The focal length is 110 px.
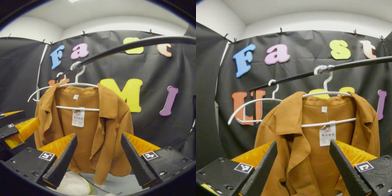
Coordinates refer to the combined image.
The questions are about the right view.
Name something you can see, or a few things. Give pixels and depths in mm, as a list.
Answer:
- rust-brown collared shirt [317,147]: 255 mm

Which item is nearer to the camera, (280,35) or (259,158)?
(259,158)

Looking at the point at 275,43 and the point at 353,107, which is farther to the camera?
the point at 275,43

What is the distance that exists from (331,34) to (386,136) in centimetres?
113.6

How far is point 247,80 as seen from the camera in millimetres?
781

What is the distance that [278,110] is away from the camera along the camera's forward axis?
0.25 metres

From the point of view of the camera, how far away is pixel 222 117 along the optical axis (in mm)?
736

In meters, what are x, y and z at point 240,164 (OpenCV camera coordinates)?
(-0.054, 0.072, 0.072)

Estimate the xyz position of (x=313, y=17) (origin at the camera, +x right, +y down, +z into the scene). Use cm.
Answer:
(29.5, -159.9, 129.2)

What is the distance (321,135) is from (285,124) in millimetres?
110

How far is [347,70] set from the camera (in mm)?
678

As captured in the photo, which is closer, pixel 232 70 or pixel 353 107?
pixel 353 107

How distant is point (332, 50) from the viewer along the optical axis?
2.396ft

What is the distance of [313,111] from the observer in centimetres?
27.4

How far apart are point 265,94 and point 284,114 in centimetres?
54.3

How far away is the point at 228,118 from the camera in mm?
731

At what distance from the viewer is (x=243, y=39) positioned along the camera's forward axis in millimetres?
885

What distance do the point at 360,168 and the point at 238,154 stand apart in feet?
3.19
